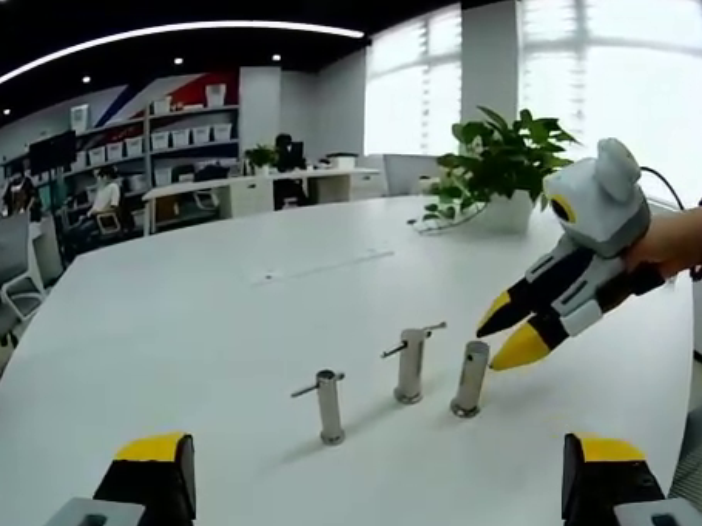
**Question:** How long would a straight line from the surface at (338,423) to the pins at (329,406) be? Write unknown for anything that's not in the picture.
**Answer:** around 2.1cm

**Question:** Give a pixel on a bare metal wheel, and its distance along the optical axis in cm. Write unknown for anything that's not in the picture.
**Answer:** unknown

